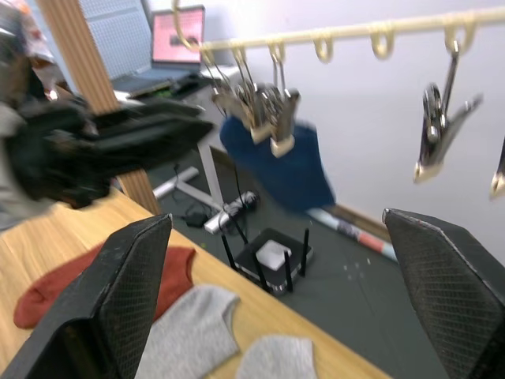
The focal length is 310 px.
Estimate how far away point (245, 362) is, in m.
0.29
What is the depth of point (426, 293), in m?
0.08
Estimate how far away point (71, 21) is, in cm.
40.3
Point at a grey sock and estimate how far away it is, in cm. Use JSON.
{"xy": [276, 357], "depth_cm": 29.5}
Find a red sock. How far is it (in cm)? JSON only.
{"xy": [32, 305], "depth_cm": 37.1}
